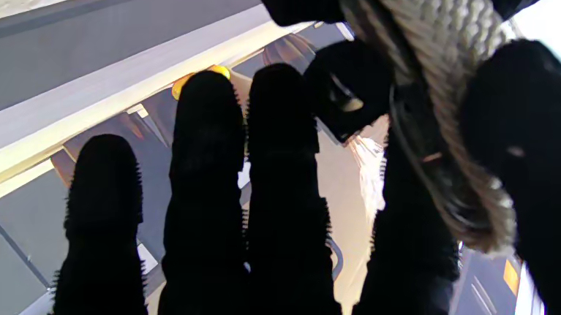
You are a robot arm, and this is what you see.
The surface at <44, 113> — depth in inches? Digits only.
14.8
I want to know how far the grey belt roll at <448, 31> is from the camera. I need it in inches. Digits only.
3.3
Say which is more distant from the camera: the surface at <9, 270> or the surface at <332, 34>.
surface at <332, 34>
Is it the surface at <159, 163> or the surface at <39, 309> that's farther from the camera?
surface at <159, 163>
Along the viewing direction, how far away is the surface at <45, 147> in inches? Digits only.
14.4
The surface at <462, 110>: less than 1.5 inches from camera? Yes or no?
no
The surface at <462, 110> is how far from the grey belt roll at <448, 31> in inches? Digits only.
0.7
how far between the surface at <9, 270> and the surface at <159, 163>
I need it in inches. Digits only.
6.5
